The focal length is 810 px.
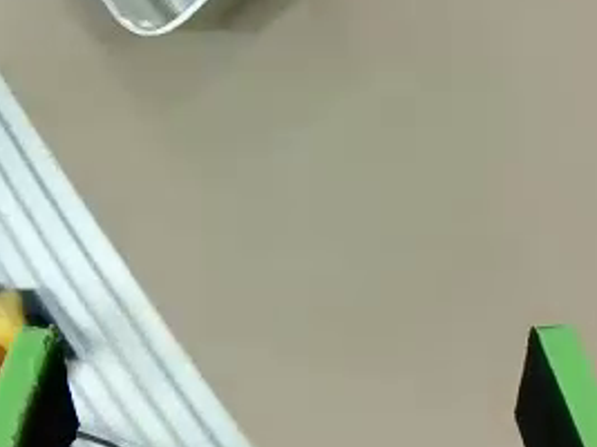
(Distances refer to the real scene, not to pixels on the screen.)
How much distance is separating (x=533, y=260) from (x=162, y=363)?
367 millimetres

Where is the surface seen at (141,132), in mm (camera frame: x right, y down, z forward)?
(-94, -53, 477)

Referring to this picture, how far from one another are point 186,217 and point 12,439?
1.197 ft

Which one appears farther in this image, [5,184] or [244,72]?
[5,184]

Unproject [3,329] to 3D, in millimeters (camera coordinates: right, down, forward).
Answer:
(-249, 93, 654)

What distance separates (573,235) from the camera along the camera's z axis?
15.47 inches

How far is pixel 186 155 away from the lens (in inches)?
18.42

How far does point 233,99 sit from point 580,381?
0.358 meters

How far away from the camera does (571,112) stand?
1.268ft

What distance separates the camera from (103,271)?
680 mm

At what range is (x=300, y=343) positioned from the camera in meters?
0.454

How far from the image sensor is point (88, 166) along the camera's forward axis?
49.5cm

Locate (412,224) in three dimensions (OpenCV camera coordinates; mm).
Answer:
(60, 1, 423)

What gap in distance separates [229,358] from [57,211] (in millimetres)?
292

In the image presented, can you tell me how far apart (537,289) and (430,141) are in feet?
0.310

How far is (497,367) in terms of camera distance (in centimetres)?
41.4

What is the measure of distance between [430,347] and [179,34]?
228 millimetres

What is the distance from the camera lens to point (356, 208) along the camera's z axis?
1.421 feet

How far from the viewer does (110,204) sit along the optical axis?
0.491m
